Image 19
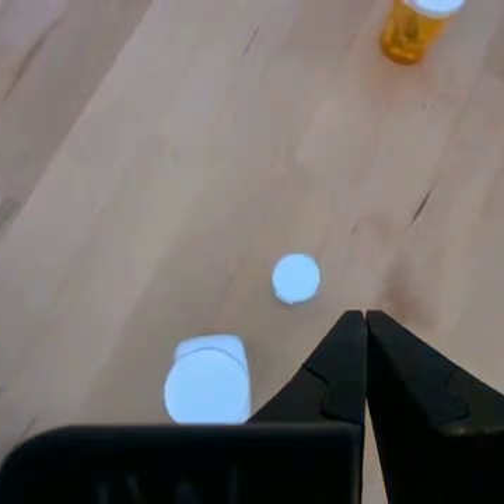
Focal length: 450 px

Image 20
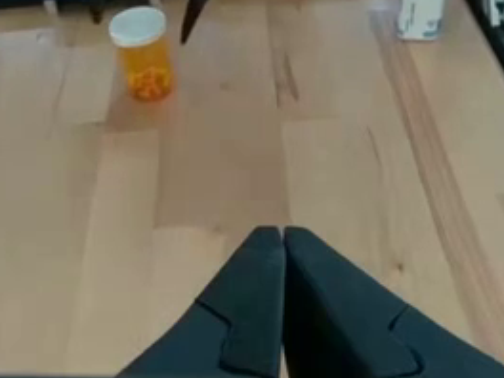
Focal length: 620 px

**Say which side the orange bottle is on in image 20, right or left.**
Left.

